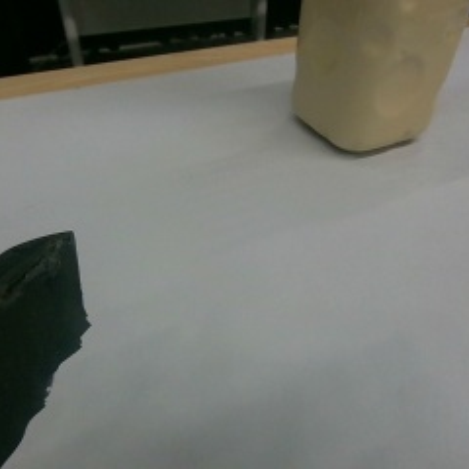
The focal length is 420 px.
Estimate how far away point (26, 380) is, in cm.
7.0
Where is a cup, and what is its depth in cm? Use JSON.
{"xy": [374, 69], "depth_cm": 24.8}
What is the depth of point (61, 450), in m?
0.145
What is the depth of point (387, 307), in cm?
19.8
